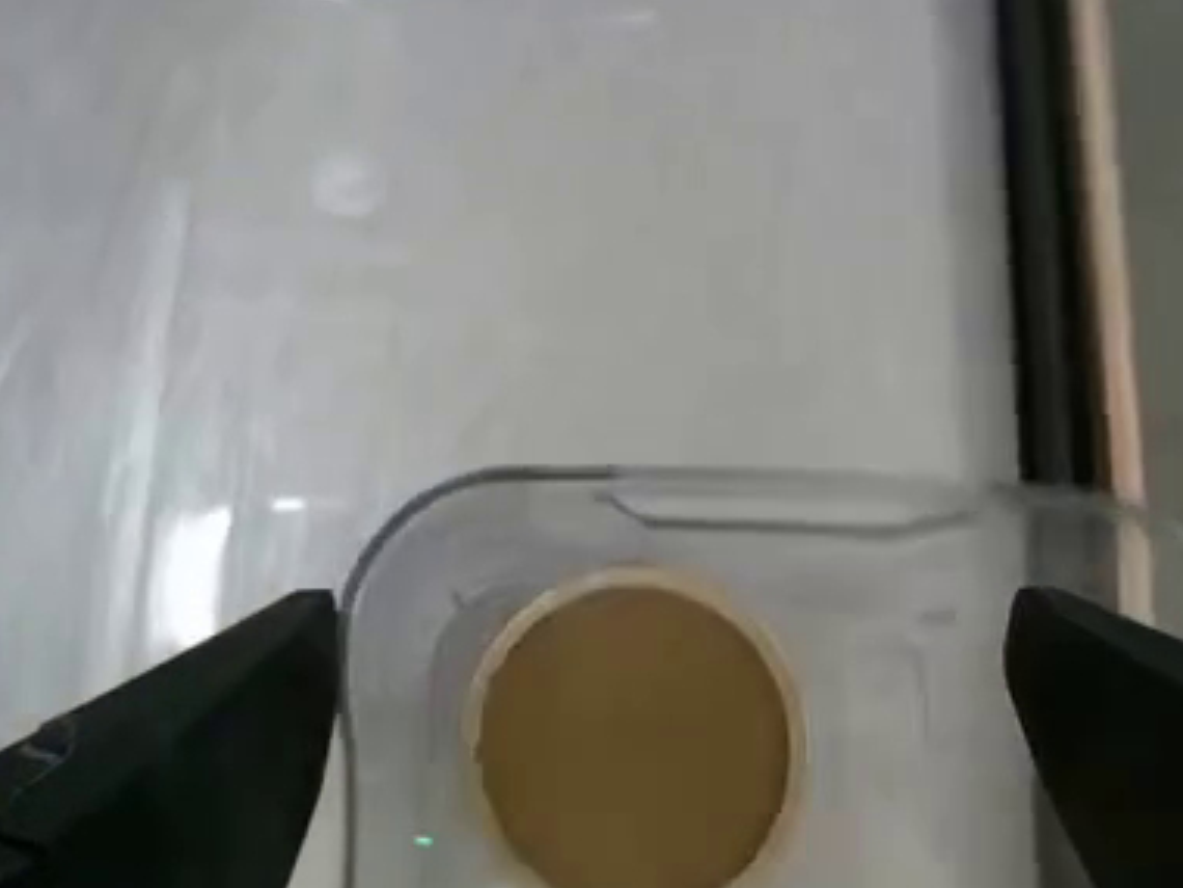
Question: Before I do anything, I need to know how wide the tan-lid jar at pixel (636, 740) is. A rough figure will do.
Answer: 6 cm

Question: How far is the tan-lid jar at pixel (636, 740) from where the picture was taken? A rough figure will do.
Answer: 17 cm

